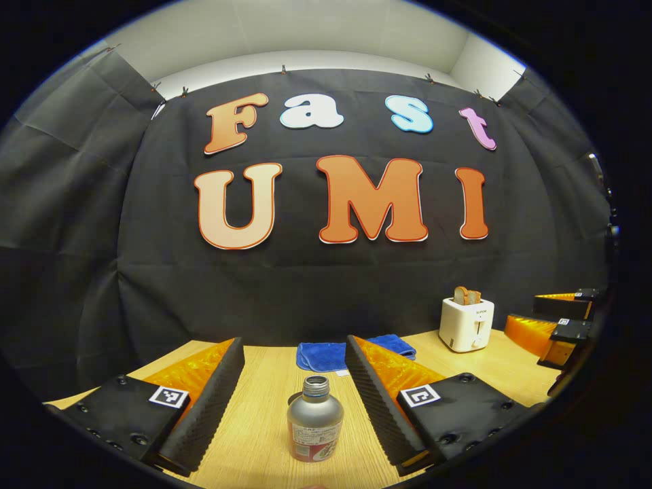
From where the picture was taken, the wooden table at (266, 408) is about 297 millimeters away.
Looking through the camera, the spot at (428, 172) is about 705 millimeters away.
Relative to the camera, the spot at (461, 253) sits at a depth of 652 millimeters.
